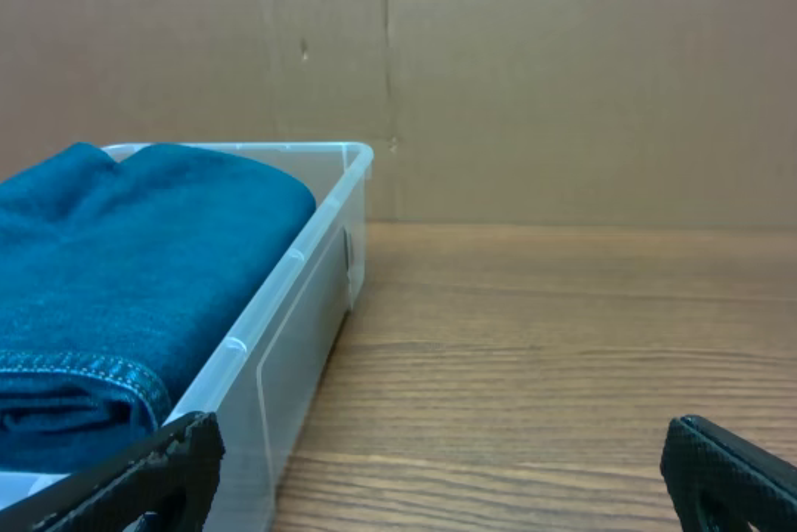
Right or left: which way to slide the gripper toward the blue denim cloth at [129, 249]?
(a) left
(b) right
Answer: a
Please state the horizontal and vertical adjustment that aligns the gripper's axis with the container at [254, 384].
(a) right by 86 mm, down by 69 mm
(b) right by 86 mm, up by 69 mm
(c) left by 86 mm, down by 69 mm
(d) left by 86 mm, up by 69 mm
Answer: c
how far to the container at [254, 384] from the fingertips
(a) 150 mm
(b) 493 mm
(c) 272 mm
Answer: a
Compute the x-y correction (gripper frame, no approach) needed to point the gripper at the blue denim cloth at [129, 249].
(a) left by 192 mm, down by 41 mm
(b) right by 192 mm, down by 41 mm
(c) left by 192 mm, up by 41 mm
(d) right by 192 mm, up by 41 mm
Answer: a
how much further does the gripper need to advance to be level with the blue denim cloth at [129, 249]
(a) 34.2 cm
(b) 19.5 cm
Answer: b
